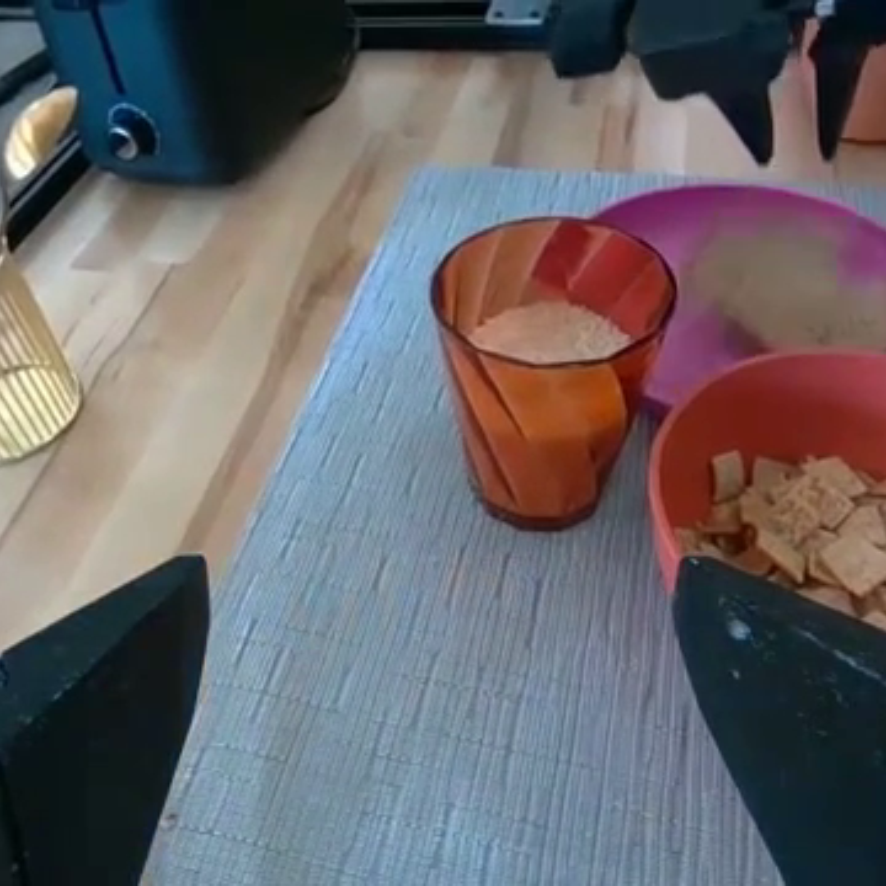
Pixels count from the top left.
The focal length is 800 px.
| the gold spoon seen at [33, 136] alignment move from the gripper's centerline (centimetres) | 15.7 to the left, then 6.6 up |
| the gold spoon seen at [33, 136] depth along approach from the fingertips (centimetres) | 27.1 |
